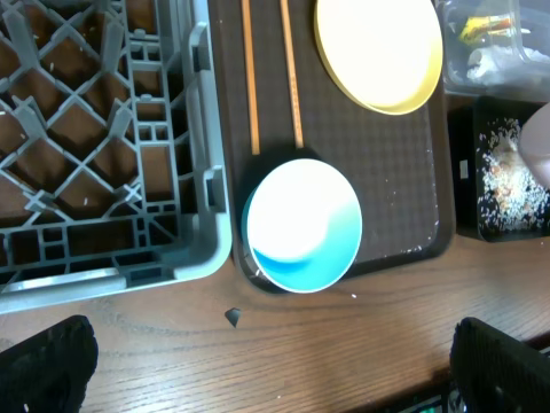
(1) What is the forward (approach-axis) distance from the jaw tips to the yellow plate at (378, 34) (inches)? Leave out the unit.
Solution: 16.1
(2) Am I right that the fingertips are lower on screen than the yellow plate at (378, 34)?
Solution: yes
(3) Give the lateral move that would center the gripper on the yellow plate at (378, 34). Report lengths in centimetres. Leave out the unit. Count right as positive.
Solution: 12.9
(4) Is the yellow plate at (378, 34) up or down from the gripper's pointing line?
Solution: up
